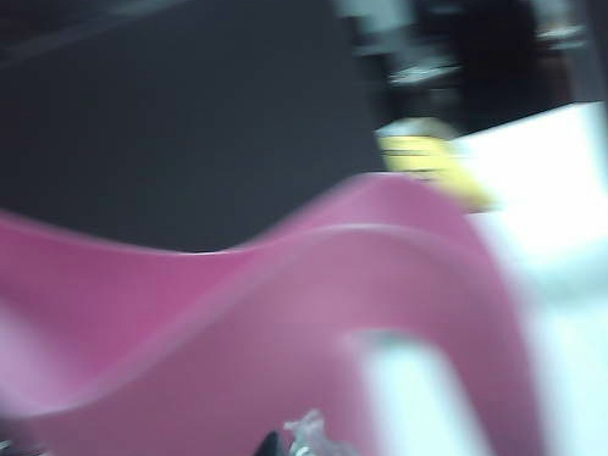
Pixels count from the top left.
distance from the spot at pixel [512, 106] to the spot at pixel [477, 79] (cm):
25
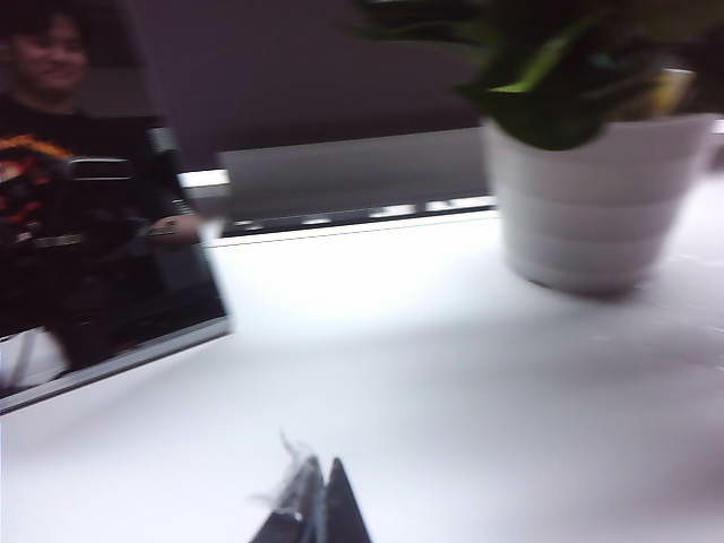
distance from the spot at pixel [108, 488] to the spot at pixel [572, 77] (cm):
30
